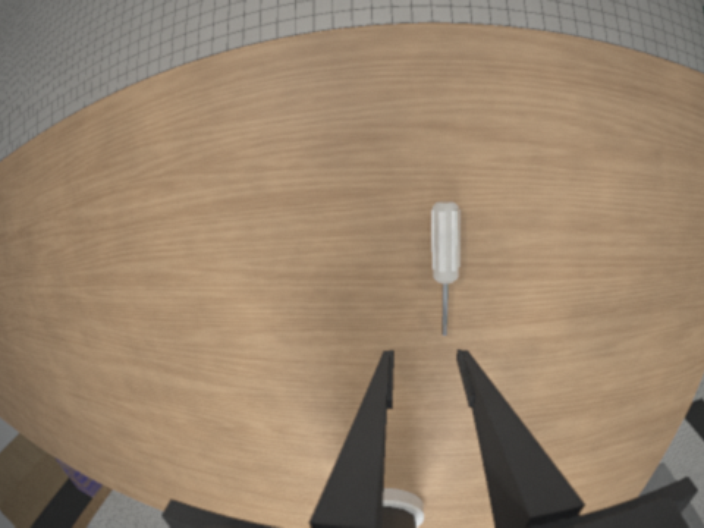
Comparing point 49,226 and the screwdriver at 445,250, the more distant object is point 49,226.
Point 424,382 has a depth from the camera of 27 cm.
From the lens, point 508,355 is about 25 cm away.
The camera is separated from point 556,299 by 23 cm.
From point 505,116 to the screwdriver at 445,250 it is 10 cm.
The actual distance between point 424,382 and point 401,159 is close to 18 cm.
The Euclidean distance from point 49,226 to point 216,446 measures 34 cm.
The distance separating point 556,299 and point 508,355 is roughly 6 cm.
